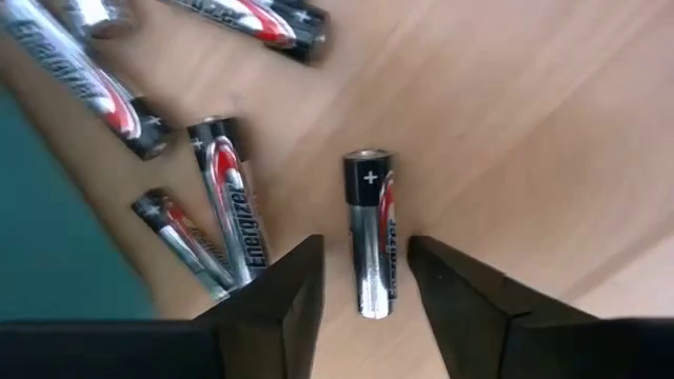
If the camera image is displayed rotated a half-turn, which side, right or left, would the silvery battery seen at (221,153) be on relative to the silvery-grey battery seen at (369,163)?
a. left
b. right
b.
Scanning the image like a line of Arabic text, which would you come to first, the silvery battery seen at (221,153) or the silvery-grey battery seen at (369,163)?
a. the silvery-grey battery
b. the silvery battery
a.
